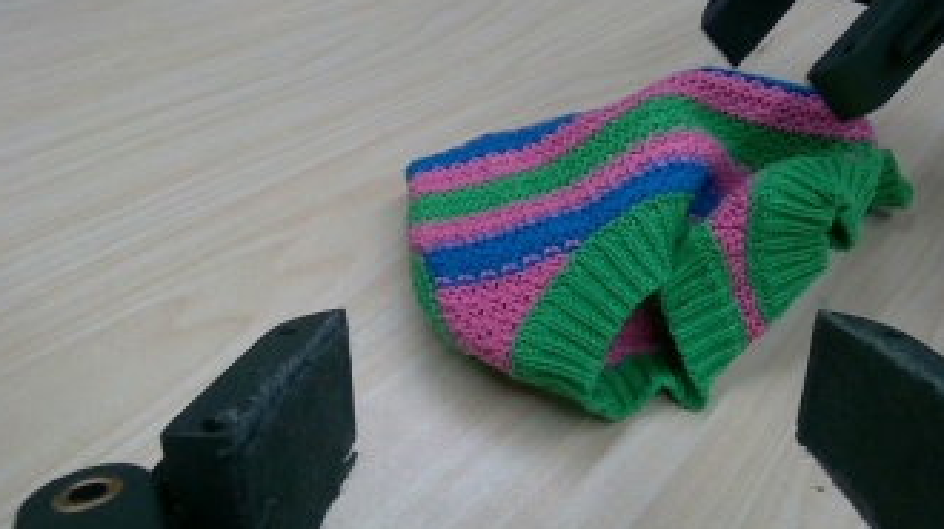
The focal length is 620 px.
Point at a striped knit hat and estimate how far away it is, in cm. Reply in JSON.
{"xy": [633, 247], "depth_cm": 16.9}
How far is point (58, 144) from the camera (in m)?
0.250
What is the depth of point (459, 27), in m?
0.351
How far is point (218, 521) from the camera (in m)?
0.066
